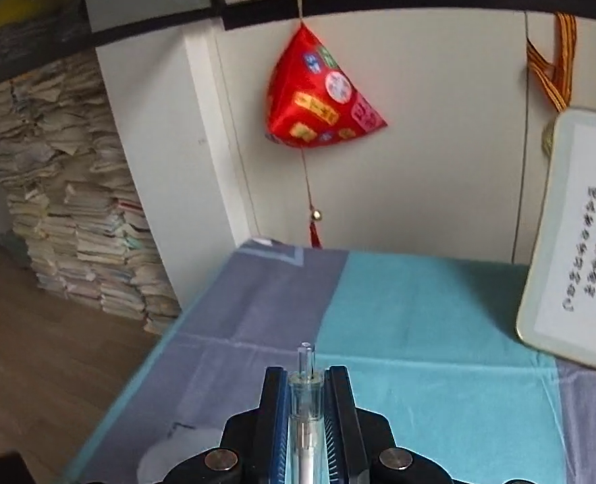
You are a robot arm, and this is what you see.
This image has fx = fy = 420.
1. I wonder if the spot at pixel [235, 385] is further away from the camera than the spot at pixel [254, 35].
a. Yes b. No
b
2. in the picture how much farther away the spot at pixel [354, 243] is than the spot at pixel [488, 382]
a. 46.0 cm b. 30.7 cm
a
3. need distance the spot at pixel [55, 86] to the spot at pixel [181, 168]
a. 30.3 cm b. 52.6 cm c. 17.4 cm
b
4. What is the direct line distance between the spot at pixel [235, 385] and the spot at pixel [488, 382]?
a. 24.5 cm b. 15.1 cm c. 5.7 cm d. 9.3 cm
a
